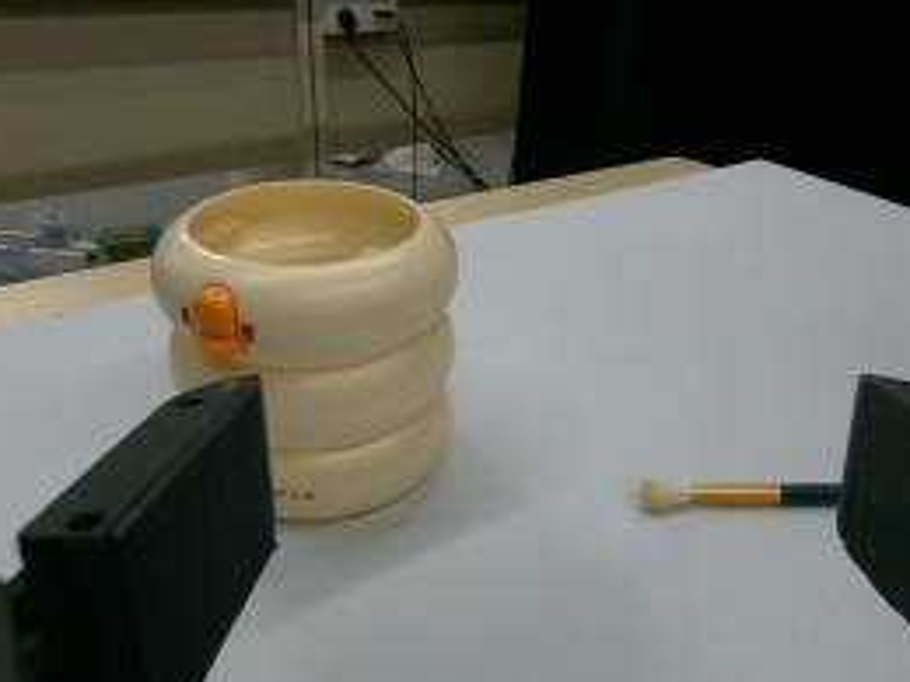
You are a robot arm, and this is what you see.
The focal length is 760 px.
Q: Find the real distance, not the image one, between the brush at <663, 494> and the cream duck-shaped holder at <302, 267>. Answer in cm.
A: Approx. 15.5 cm
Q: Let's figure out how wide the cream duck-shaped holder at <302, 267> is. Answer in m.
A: Approx. 0.095 m
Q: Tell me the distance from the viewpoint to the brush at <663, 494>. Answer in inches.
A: Approx. 11.2 in
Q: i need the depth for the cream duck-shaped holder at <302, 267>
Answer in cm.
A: Approx. 22.6 cm
